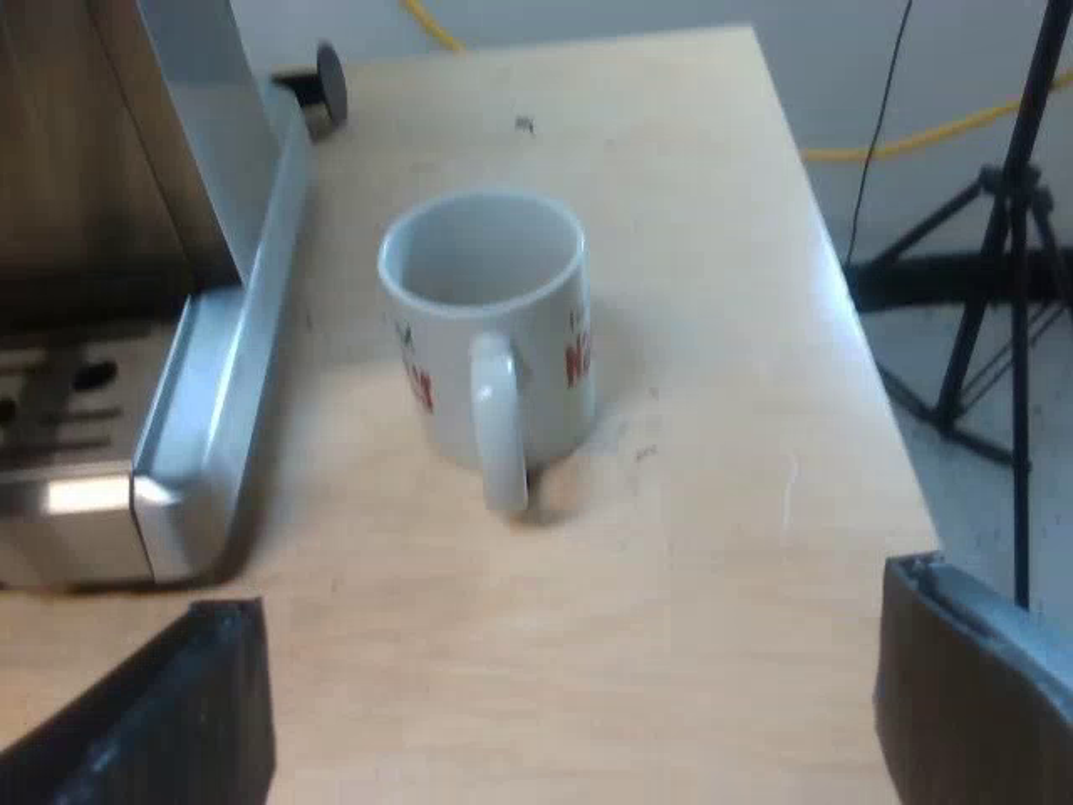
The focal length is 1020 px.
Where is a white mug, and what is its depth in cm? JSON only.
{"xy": [482, 267], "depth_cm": 45.2}
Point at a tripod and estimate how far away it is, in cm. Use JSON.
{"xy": [1018, 197], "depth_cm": 111.2}
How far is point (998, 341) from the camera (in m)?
1.40
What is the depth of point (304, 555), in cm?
41.9
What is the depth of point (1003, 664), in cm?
8.4
